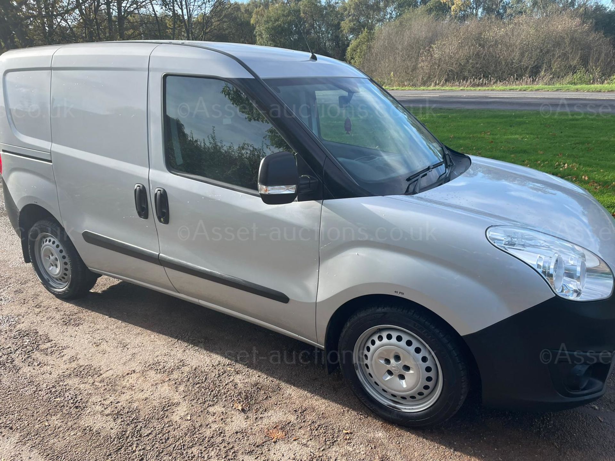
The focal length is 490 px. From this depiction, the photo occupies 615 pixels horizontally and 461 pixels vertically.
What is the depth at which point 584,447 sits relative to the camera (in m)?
2.57

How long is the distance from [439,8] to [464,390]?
173 feet

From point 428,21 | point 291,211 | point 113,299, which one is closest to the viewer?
point 291,211

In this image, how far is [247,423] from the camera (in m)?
2.78

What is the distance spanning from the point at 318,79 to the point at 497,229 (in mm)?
1585

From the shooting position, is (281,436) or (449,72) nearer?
(281,436)

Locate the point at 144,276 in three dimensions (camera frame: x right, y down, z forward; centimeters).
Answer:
(-122, 34, 363)

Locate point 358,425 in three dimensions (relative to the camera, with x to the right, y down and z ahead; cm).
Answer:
(29, 111, 276)

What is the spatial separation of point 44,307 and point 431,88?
23.0 meters

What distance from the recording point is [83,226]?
377 cm

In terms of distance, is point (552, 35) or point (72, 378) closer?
point (72, 378)

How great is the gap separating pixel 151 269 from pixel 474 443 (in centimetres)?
238

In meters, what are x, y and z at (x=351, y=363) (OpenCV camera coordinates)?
(0.25, 0.77, 2.81)

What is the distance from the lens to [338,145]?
9.51ft

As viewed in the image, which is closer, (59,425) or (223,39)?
(59,425)

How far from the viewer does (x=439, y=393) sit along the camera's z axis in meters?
2.56

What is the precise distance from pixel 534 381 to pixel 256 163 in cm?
188

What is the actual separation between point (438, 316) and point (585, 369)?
74 cm

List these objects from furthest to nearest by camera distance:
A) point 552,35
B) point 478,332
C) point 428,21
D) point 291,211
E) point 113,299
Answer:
point 428,21 → point 552,35 → point 113,299 → point 291,211 → point 478,332

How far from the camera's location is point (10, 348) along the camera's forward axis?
356 cm

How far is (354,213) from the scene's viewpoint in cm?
261

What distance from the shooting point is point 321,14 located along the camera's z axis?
37.5 meters

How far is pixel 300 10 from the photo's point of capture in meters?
33.6
